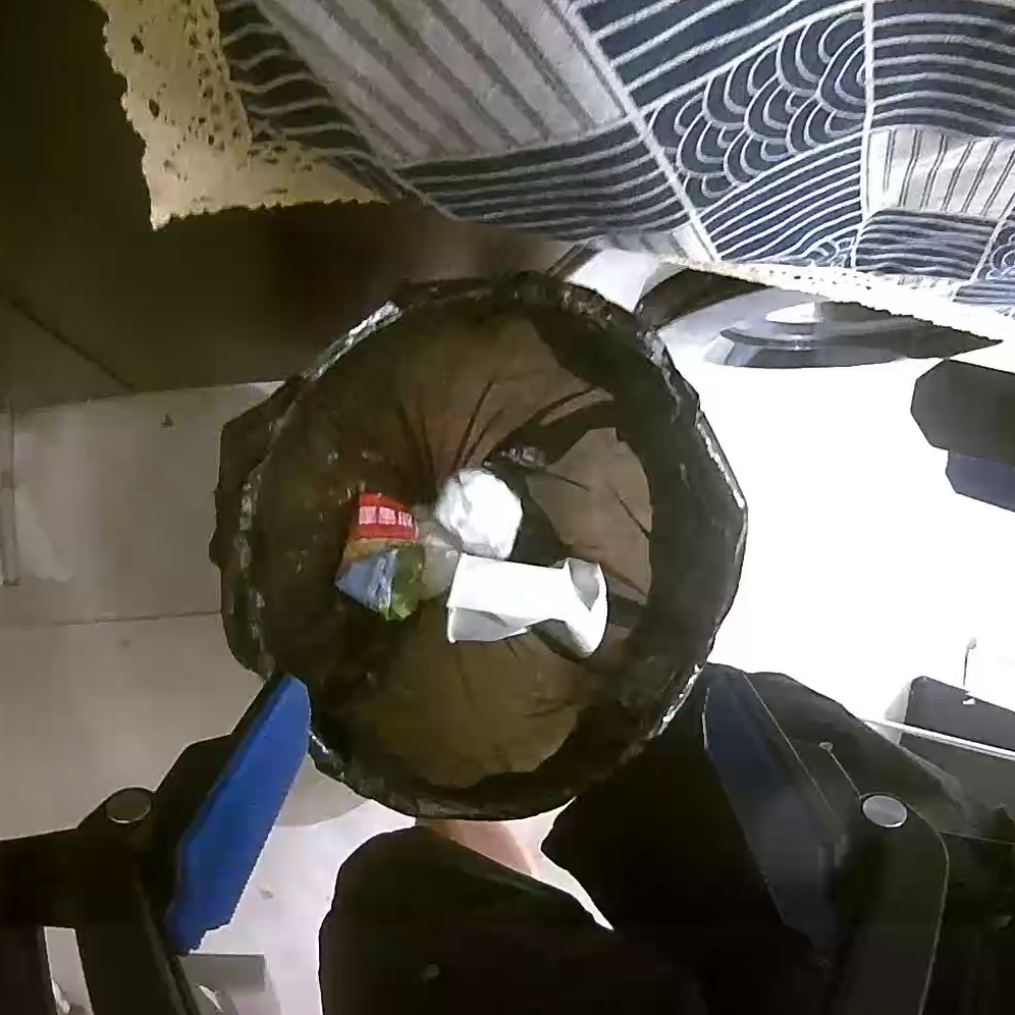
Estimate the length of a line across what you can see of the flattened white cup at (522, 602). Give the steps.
Real size ≈ 9.0 cm
Edge pixels: (448, 593), (606, 612)
Apparent size = √((606 - 448)² + (612 - 593)²) = 159 px
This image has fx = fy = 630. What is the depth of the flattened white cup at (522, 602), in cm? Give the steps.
Depth = focal length × real size / apparent size = 630 × 9.0 / 159 = 35.7 cm
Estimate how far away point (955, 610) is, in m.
1.15
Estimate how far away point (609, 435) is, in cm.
34.2
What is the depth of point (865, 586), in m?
1.04
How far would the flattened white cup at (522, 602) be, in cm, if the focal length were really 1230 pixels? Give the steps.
Depth = focal length × real size / apparent size = 1230 × 9.0 / 159 = 69.6 cm
